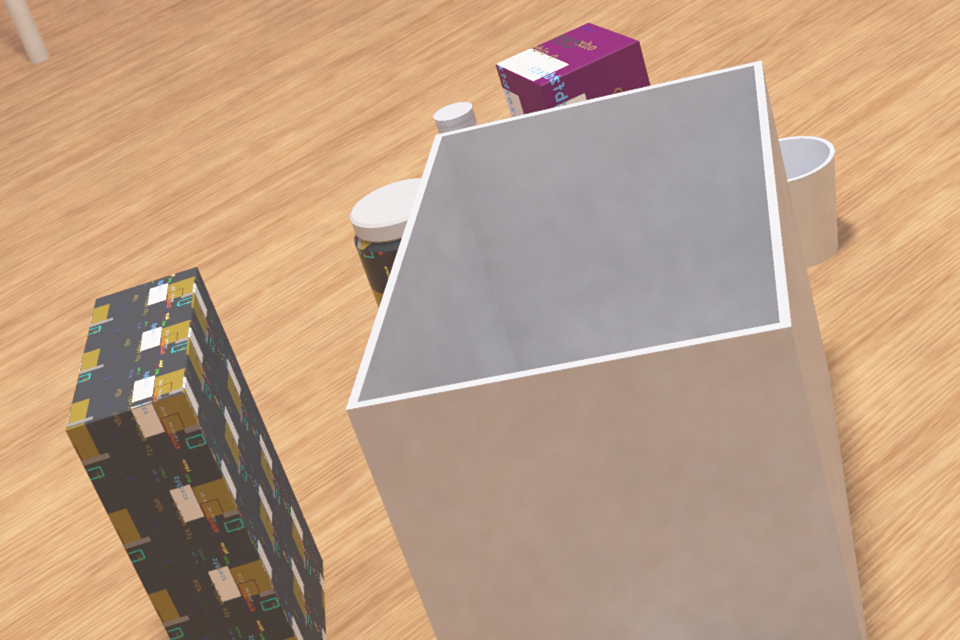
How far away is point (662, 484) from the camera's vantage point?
0.710 meters

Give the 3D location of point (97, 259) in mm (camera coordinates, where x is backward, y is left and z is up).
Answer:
(-1549, 376, 59)

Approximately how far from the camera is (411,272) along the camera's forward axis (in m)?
0.837

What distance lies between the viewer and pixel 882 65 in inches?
55.41

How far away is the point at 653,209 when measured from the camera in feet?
3.177

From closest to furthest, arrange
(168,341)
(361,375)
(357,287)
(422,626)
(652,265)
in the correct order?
(361,375)
(168,341)
(422,626)
(652,265)
(357,287)

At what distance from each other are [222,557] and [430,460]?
160 millimetres

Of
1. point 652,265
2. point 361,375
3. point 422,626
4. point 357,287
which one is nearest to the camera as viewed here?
point 361,375

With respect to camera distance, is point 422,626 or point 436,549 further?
point 422,626

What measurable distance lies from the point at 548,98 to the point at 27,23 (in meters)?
1.398

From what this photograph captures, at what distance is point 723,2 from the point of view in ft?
5.455

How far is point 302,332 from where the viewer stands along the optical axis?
128.5 centimetres

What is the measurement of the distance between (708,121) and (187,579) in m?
0.400

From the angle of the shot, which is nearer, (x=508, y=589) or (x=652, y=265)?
(x=508, y=589)

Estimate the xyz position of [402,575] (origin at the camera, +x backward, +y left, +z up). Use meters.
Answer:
(-0.964, 0.047, -0.156)

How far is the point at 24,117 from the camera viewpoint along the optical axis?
80.46 inches

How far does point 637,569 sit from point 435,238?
0.821 feet

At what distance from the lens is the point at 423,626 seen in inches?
36.05

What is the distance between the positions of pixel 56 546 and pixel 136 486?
0.350 metres

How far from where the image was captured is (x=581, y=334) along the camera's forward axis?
3.347 feet

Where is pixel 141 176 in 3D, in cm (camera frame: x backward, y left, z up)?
(-172.0, 36.9, 15.7)

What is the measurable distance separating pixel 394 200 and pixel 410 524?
426 millimetres
